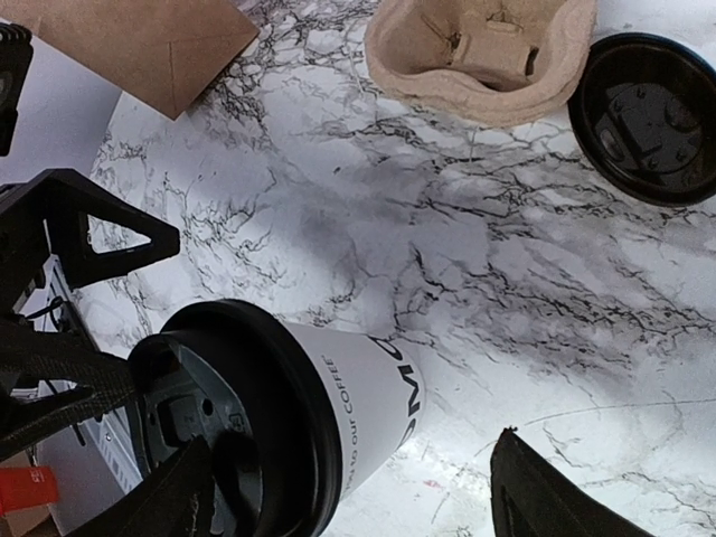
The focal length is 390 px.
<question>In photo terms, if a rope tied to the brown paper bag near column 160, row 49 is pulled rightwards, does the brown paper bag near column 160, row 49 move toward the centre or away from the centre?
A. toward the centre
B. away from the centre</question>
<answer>A</answer>
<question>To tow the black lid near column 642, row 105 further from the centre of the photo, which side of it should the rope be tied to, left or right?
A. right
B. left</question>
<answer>A</answer>
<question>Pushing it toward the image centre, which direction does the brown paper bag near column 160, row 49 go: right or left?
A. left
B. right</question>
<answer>B</answer>
